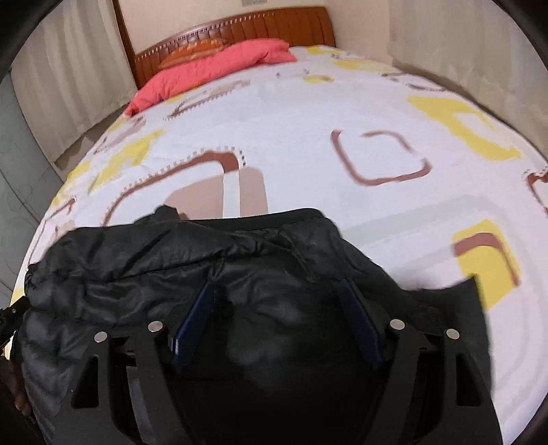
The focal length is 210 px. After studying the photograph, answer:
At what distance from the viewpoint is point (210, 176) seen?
0.25m

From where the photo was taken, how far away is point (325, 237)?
0.483ft

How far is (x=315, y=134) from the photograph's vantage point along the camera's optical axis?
0.890ft

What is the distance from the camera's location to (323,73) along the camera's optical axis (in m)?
0.52

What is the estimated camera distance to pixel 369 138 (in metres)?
0.25

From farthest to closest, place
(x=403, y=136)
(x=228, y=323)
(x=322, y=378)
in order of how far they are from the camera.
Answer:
(x=403, y=136)
(x=228, y=323)
(x=322, y=378)

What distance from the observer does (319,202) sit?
0.637 feet

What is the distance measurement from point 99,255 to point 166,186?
15.0cm

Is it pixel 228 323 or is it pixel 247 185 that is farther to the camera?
pixel 247 185

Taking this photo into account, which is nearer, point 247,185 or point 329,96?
point 247,185

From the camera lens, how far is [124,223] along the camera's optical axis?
0.781 feet

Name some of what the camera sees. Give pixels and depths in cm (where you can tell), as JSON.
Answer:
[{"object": "wooden headboard", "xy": [239, 27]}, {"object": "coral-red folded quilt", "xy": [212, 68], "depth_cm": 72.2}]

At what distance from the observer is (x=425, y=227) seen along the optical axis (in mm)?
155

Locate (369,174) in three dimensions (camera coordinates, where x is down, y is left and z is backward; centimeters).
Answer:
(-6.0, -9.9, -20.6)

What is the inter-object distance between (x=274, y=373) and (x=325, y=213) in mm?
136

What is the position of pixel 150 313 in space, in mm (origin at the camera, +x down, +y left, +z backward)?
(62, 96, -129)

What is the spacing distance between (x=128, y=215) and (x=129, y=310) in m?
0.18

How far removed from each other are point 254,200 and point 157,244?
105 mm
